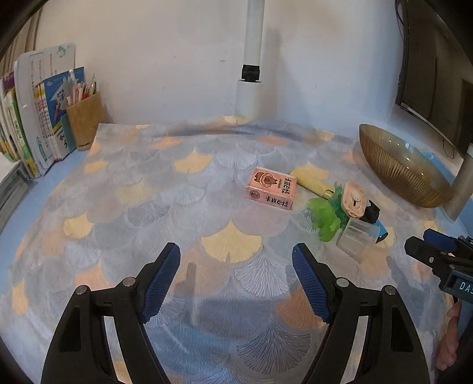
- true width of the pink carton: 54mm.
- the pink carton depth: 202mm.
